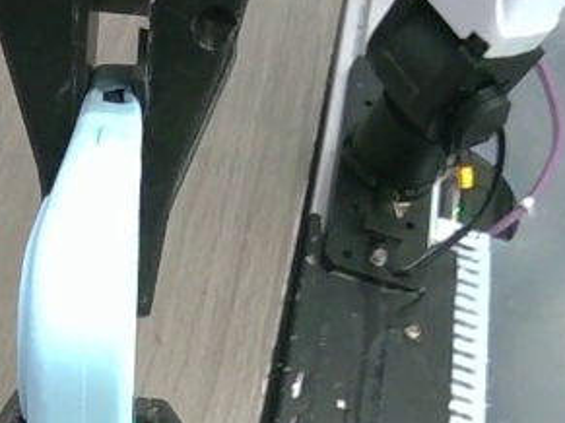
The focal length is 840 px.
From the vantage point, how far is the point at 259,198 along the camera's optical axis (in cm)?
58.3

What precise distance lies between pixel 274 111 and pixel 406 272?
155 mm

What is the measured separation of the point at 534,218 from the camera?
2.151 feet

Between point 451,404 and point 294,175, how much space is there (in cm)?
18.6

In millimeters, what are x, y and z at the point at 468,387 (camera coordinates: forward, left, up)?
(550, -114, -111)

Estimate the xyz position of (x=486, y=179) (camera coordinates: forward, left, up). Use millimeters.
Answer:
(655, -143, 21)

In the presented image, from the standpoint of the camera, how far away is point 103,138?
0.13 m

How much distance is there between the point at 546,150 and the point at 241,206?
0.860 ft

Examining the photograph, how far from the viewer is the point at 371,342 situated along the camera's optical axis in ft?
1.79

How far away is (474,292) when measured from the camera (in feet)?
1.96

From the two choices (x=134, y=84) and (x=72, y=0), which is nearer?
(x=72, y=0)

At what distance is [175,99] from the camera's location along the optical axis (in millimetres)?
177

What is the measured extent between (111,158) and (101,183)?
15 mm

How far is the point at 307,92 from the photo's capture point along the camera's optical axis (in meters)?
0.66

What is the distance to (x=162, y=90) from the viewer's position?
0.17 metres

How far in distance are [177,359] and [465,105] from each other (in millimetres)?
220

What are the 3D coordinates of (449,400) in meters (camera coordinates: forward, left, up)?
(0.539, -0.100, -0.118)

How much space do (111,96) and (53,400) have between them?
0.10 m

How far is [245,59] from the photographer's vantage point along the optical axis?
2.155 ft
